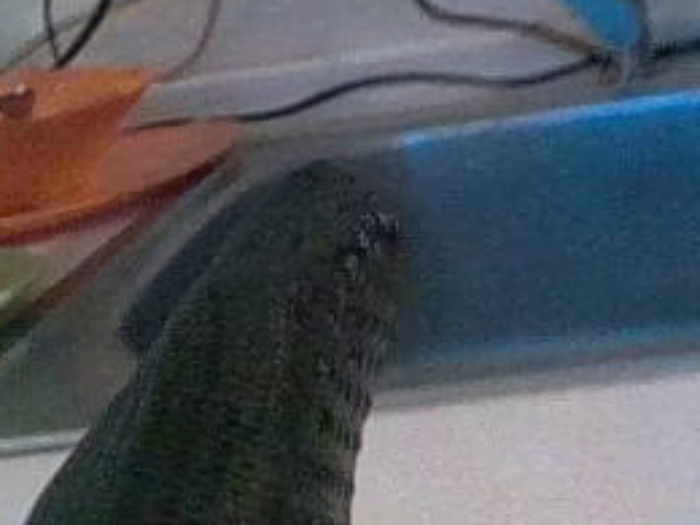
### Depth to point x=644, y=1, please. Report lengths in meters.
0.648 m.

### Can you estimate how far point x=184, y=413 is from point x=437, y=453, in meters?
0.200 m.

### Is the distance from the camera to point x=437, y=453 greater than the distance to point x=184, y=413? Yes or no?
Yes.

